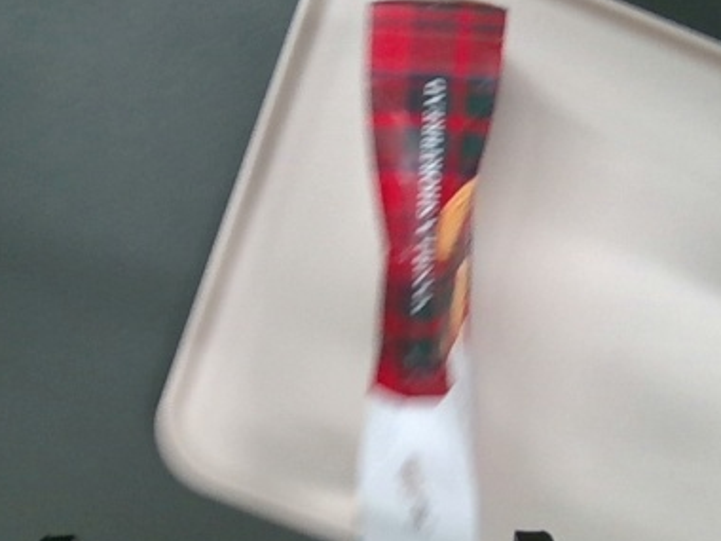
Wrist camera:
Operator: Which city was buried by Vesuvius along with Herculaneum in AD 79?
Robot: Pompeii was buried by the eruption of Vesuvius.
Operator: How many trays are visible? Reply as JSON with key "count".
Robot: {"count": 1}
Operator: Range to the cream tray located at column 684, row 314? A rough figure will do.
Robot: I'd estimate 33cm.
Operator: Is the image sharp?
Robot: No, it's blurry
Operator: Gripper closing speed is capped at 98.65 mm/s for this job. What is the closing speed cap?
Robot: 98.65 mm/s
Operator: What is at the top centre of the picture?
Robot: It is the red tartan end of a long shortbread package.
